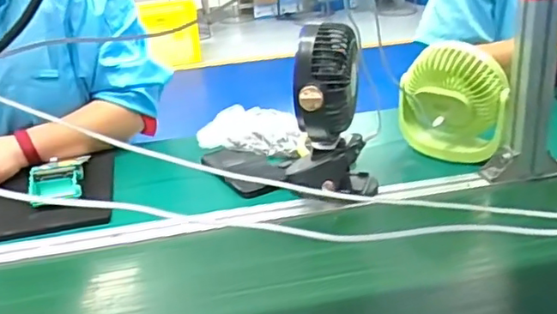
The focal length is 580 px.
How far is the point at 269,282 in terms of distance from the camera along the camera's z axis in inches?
44.86

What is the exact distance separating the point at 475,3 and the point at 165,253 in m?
0.804

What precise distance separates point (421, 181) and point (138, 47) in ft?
1.782

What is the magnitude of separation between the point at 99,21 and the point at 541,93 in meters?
0.705

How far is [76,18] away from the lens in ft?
3.210

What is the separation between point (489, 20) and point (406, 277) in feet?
1.809

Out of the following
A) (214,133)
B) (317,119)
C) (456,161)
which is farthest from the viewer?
(214,133)

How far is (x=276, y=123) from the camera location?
98.9 cm

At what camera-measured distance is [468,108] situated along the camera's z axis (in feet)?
2.812

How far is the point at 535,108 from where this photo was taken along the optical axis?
0.806 m

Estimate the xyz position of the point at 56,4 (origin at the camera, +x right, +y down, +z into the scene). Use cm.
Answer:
(-37.6, -25.8, 96.4)

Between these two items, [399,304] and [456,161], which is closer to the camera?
[456,161]

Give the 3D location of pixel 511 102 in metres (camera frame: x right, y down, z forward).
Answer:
(0.327, -0.077, 0.830)

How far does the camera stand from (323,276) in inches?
42.86

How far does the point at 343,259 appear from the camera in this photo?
1.063m

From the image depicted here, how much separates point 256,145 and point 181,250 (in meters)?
0.307

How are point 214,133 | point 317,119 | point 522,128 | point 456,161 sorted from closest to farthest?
point 317,119 → point 522,128 → point 456,161 → point 214,133

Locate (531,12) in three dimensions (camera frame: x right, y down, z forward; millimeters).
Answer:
(322, -185, 750)

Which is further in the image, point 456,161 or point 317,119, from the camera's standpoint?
point 456,161

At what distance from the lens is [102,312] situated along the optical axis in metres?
1.205

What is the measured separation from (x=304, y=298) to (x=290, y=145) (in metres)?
0.328

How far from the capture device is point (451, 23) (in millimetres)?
1221

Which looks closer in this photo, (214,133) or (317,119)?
(317,119)
